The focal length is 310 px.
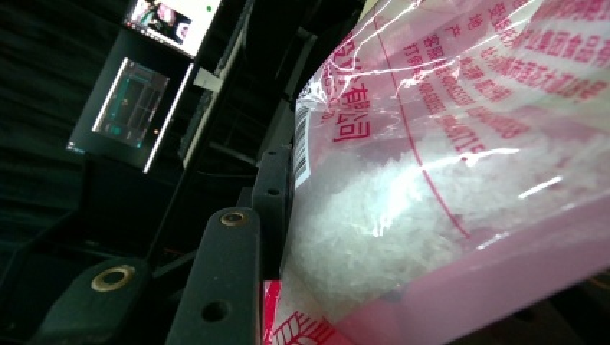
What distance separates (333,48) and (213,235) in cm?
120.1

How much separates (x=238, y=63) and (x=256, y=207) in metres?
1.142

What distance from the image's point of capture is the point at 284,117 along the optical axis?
5.483ft

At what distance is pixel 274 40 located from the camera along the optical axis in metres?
1.037

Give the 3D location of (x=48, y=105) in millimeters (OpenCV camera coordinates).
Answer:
(-1444, -378, 1741)

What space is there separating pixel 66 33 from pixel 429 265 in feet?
7.459

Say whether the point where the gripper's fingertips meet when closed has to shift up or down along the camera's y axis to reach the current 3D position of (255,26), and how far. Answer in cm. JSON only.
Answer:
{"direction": "up", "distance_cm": 45.9}

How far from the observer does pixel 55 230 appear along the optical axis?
1474mm

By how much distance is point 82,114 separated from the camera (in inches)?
54.47

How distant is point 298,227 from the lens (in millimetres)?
82

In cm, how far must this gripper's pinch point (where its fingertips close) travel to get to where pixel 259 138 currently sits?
161.4

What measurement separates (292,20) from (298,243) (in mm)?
1123

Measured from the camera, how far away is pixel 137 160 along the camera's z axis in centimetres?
146.9

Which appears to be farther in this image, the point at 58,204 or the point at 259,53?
the point at 58,204

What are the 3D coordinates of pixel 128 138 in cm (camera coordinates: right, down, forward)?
(-81.7, -15.8, 144.1)

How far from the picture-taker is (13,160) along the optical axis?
174.5 cm

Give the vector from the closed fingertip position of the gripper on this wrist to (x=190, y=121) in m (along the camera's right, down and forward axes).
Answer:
(-0.561, -0.250, 1.394)

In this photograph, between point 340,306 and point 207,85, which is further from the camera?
point 207,85

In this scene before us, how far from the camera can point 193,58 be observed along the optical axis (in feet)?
4.794

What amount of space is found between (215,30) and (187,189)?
0.855m

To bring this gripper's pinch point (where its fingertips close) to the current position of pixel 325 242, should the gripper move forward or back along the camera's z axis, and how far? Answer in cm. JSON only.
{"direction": "back", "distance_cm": 3.7}

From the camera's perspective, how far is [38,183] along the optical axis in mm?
1790

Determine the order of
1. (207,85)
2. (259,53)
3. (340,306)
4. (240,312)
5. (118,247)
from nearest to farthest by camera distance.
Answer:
1. (240,312)
2. (340,306)
3. (259,53)
4. (207,85)
5. (118,247)

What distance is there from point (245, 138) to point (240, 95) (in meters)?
0.227

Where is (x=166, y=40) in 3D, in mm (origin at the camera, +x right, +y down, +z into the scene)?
(-637, -605, 1425)

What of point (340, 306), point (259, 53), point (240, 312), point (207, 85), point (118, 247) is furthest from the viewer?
point (118, 247)

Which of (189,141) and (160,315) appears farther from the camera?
(189,141)
